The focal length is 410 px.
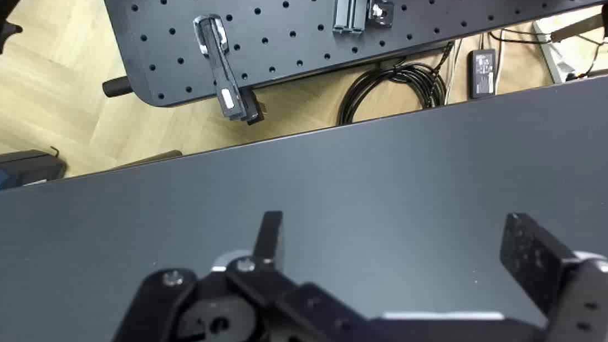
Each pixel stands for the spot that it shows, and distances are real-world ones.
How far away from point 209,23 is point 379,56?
0.595ft

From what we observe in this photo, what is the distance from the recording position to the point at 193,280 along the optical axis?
0.352 feet

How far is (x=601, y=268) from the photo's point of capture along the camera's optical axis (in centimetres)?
11.1

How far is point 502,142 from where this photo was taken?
45.8cm

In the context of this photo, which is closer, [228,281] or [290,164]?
[228,281]

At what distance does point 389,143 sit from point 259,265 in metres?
0.36

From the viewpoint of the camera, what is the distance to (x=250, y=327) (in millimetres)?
114

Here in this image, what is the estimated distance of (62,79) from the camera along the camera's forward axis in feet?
3.91

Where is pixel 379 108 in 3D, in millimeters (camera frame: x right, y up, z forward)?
(229, 188, 1220)

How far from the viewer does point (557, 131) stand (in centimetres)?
45.8

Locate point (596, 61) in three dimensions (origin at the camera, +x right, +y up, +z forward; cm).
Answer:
(83.3, 31.3, 113.8)

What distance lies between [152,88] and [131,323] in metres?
0.39

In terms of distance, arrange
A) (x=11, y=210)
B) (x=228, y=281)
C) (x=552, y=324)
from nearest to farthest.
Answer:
(x=552, y=324), (x=228, y=281), (x=11, y=210)

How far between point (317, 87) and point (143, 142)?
540mm

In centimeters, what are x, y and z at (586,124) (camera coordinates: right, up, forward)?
(32.5, 5.3, 45.7)

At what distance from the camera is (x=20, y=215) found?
0.47m

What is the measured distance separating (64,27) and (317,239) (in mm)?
1087

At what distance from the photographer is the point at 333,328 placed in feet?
0.27

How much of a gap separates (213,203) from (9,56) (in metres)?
1.08

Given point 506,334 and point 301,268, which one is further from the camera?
point 301,268

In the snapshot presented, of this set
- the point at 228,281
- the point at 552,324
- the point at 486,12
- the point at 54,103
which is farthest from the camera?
the point at 54,103

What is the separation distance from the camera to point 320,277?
479 mm

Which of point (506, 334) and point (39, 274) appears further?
point (39, 274)
